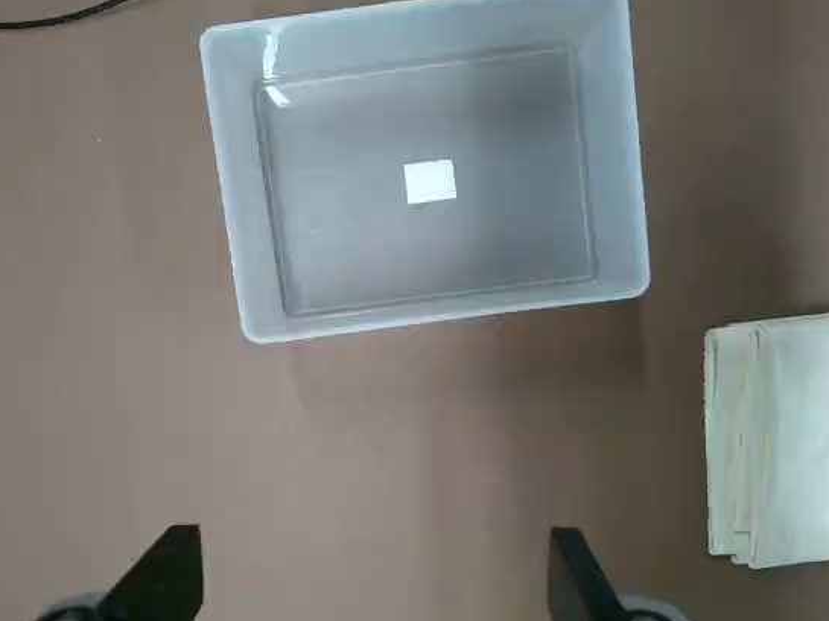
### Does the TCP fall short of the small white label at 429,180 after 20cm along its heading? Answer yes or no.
Yes

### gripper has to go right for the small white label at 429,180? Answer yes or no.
Yes

